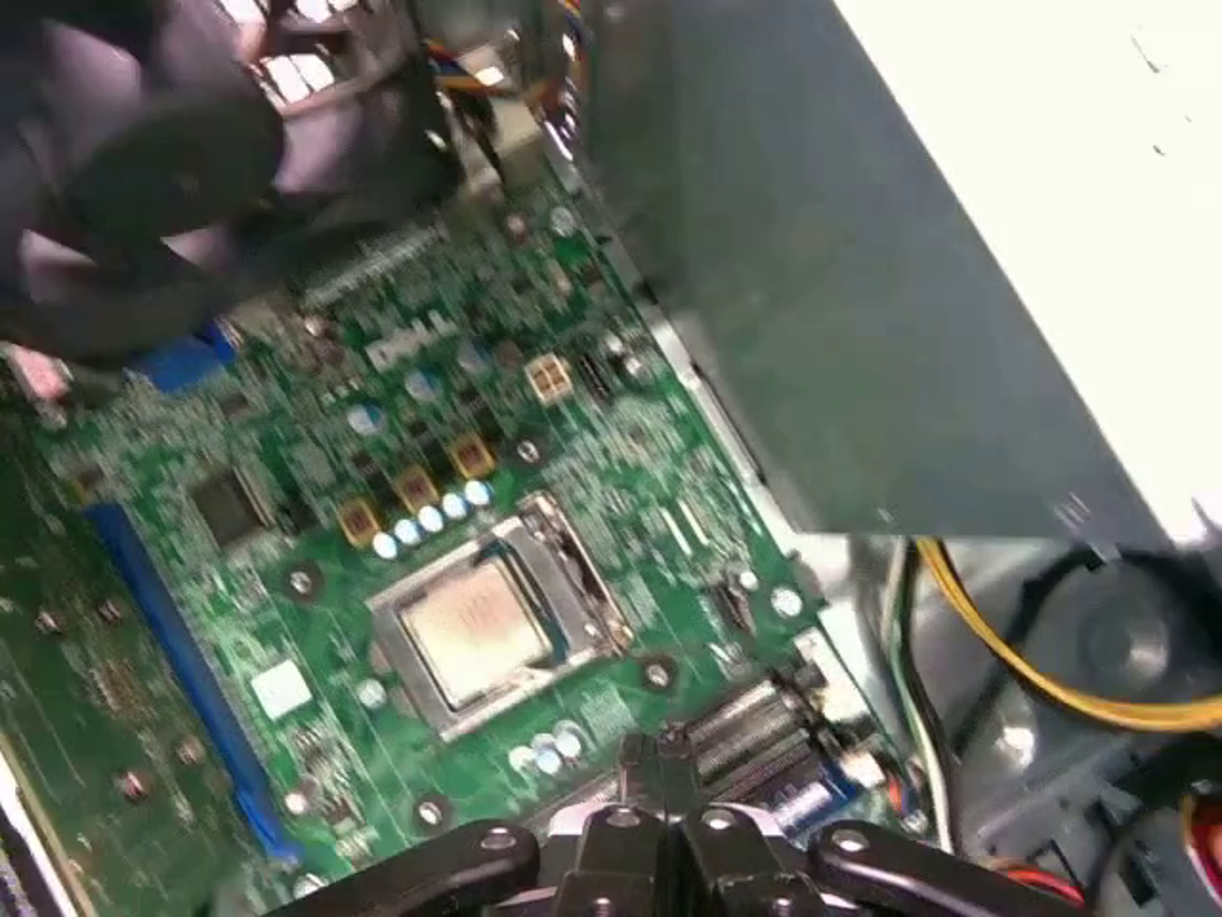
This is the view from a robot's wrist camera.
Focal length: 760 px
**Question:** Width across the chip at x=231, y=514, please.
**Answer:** 1.5 centimeters

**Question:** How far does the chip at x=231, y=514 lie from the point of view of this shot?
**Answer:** 21.8 centimeters

